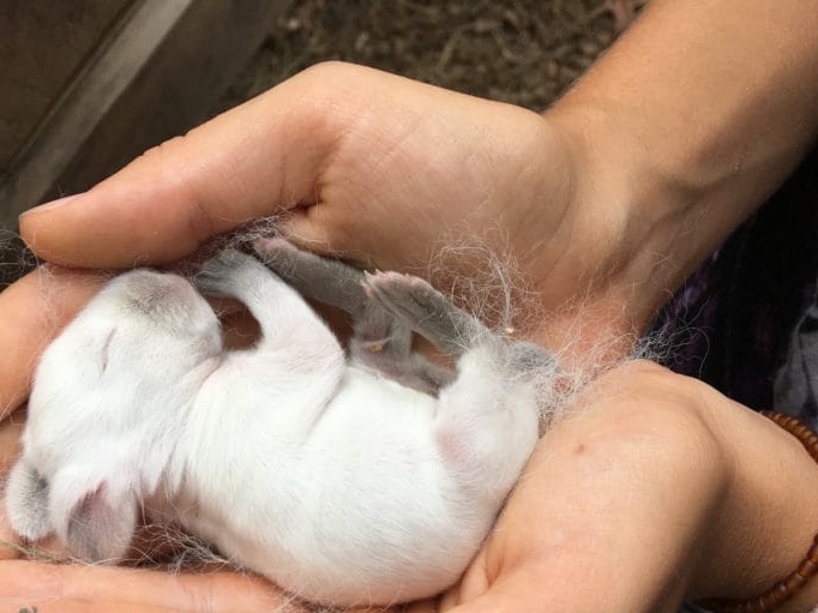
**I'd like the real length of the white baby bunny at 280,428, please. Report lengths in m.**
~0.104 meters

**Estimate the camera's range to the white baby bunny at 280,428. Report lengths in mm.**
~294 millimeters

